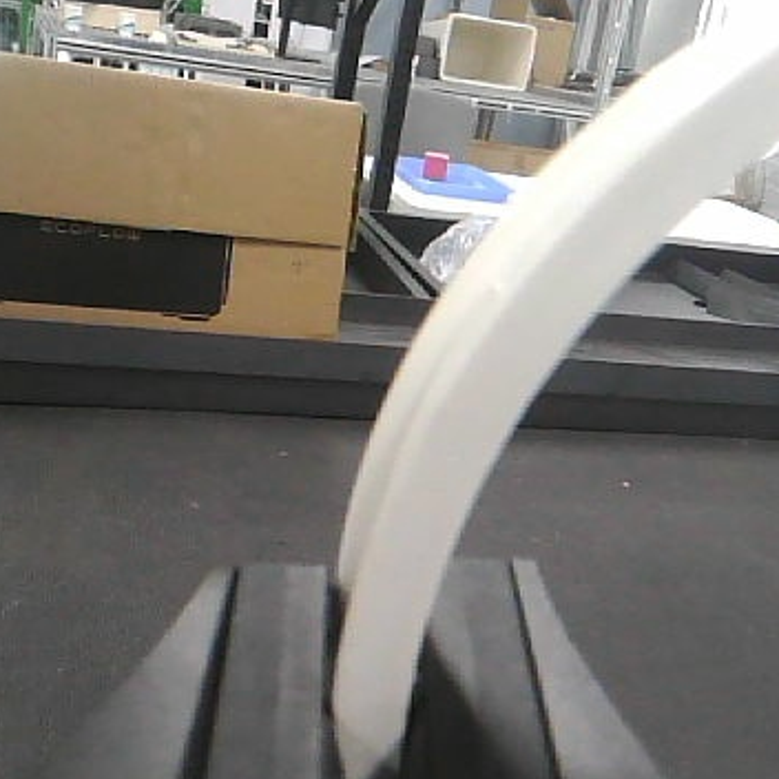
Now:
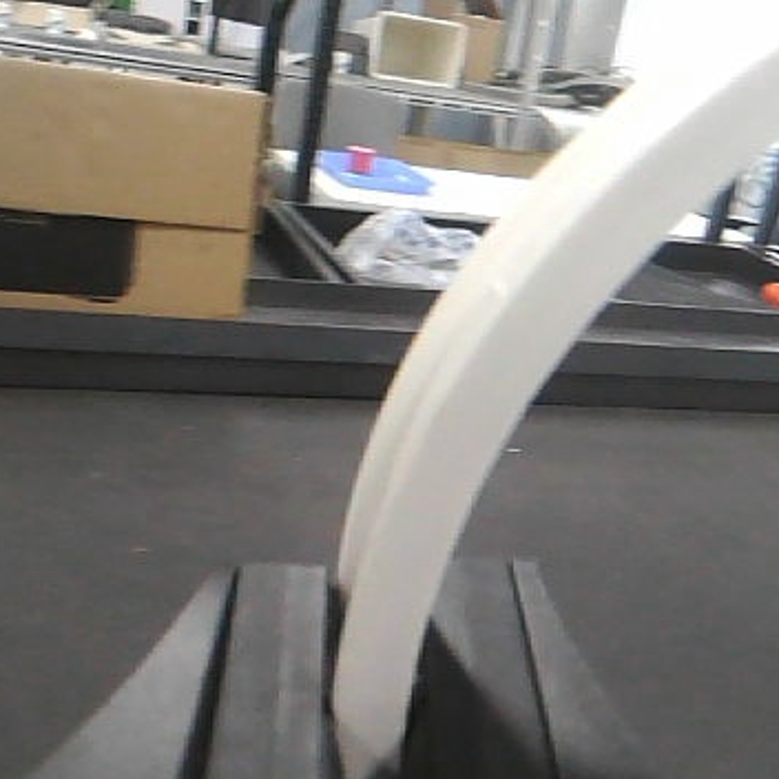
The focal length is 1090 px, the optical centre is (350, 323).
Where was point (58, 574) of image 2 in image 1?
[157, 612]
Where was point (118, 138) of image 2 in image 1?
[213, 150]
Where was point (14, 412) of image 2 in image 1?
[104, 433]
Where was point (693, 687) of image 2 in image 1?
out of view
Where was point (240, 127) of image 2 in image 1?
[338, 138]
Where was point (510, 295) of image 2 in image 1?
moved
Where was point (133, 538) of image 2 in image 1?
hidden
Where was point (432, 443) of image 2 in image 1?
moved
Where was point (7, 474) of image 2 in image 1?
[100, 501]
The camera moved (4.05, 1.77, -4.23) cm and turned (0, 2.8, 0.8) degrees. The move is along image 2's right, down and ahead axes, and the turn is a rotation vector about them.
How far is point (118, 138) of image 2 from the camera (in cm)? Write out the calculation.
Same point in image 1: (213, 150)
Lens distortion: small
With the camera's turn undone = (213, 150) rotated by (0, -2.8, -0.8) degrees = (156, 151)
Parallax in x = 156 - 118 = 38 px
Pixels from centre = 156 - 350 = -194 px
Depth = (focal length * move right - pixels from centre * move ahead) / parallax = (1090 * 4.05 - (-194) * (-4.23)) / 38 = (4414.5 - 820.62) / 38 = 3593.88 / 38 = 94.6 cm
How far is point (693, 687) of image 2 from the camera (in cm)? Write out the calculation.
Same point in image 1: out of view, so can't triangulate
Depth ≈ 72.5 cm
